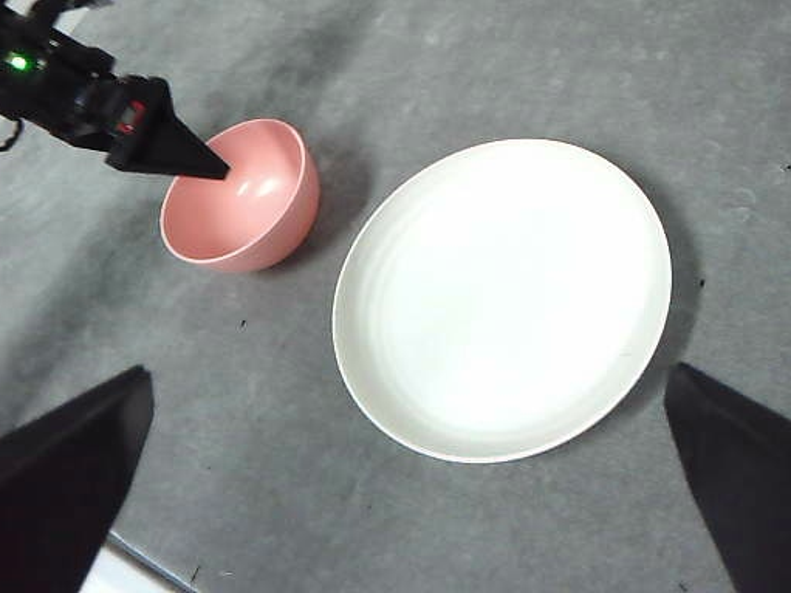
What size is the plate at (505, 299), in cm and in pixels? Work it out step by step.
True size ≈ 19.8 cm
Edges: (335, 301), (671, 301)
Size in pixels = 671 − 335 = 336 px
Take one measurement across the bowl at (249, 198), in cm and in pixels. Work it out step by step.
True size ≈ 11.7 cm
Edges: (192, 263), (302, 138)
Size in pixels = √((302 − 192)² + (263 − 138)²) = 167 px
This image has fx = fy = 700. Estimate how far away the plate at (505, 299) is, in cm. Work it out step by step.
Depth = focal length × true size ÷ size in pixels = 700 × 19.8 ÷ 336 = 41.2 cm
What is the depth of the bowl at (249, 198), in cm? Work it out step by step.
Depth = focal length × true size ÷ size in pixels = 700 × 11.7 ÷ 167 = 49.0 cm
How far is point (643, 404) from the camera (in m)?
0.356
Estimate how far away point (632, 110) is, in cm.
45.4
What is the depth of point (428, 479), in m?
0.382
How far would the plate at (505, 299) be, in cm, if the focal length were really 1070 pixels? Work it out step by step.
Depth = focal length × true size ÷ size in pixels = 1070 × 19.8 ÷ 336 = 63.1 cm
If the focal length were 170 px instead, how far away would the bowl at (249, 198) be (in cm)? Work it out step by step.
Depth = focal length × true size ÷ size in pixels = 170 × 11.7 ÷ 167 = 11.9 cm
